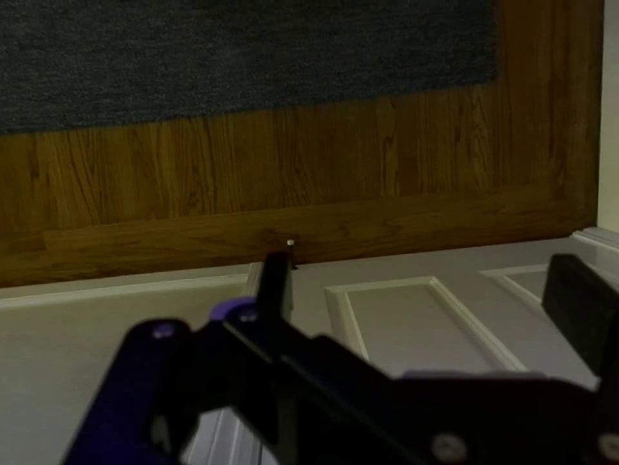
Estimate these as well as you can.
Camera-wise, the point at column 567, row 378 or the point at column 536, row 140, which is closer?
the point at column 567, row 378

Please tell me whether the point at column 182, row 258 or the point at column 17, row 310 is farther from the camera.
the point at column 182, row 258

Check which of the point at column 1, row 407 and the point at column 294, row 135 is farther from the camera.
the point at column 294, row 135

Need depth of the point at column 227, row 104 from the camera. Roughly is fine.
1.2 m

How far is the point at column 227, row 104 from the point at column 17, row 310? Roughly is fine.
0.7 m

